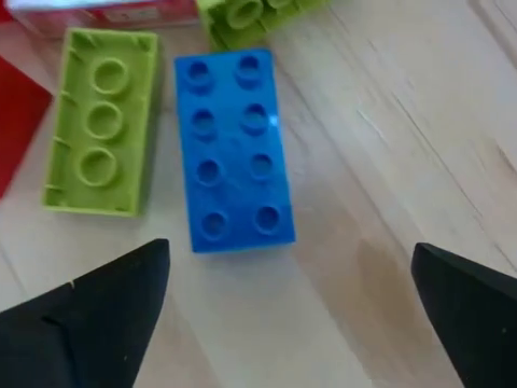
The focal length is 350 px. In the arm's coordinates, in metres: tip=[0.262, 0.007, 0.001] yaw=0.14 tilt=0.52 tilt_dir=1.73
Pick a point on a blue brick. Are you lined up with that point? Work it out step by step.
Blue brick: pixel (234, 166)
Spot straight below the gripper: (290, 254)
Error right in the picture ~ -0.018 m
Error up in the picture ~ 0.027 m
Picture right, in the arm's axes = (cos(yaw), sin(yaw)) = (cos(0.14), sin(0.14)) = (0.990, 0.140)
Picture up, in the arm's axes = (-sin(yaw), cos(yaw)) = (-0.140, 0.990)
Move = error right * picture right + error up * picture up = -0.018 * (0.990, 0.140) + 0.027 * (-0.140, 0.990) = (-0.022, 0.024) m
Goal = tip + move = (0.262, 0.007) + (-0.022, 0.024) = (0.240, 0.031) m
Distance to move = sqrt((-0.022)**2 + 0.024**2) = 0.033 m
Lined up (within 0.02 m)? 0.033 >= 0.02, so no
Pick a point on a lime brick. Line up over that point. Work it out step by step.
Lime brick: pixel (112, 77)
Spot straight below the gripper: (290, 254)
Error right in the picture ~ -0.062 m
Error up in the picture ~ 0.061 m
Picture right, in the arm's axes = (cos(yaw), sin(yaw)) = (cos(0.14), sin(0.14)) = (0.990, 0.140)
Picture up, in the arm's axes = (-sin(yaw), cos(yaw)) = (-0.140, 0.990)
Move = error right * picture right + error up * picture up = -0.062 * (0.990, 0.140) + 0.061 * (-0.140, 0.990) = (-0.070, 0.052) m
Goal = tip + move = (0.262, 0.007) + (-0.070, 0.052) = (0.192, 0.059) m
Distance to move = sqrt((-0.070)**2 + 0.052**2) = 0.087 m
Already lined up (within 0.02 m)? 0.087 >= 0.02, so no
